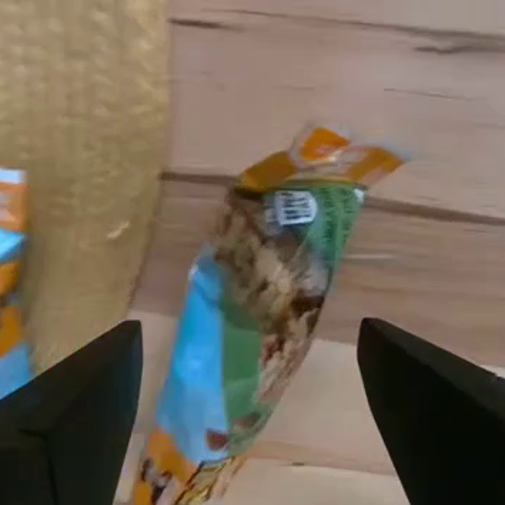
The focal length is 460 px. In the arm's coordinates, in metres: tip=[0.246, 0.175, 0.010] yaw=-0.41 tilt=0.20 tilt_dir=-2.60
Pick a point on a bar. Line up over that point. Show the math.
Bar: pixel (251, 308)
Where the gripper would land: (252, 337)
Gap right in the picture: about 0.000 m
Gap up in the picture: about 0.011 m
Picture right, in the arm's axes = (cos(yaw), sin(yaw)) = (cos(-0.41), sin(-0.41)) = (0.917, -0.399)
Picture up, in the arm's axes = (-sin(yaw), cos(yaw)) = (0.399, 0.917)
Move = gap right * picture right + gap up * picture up = 0.000 * (0.917, -0.399) + 0.011 * (0.399, 0.917) = (0.004, 0.010) m
New position = tip + move = (0.246, 0.175) + (0.004, 0.010) = (0.250, 0.185) m
Distance to move = sqrt(0.004^2 + 0.010^2) = 0.011 m
Already lined up (within 0.02 m)? 0.011 < 0.02, so yes
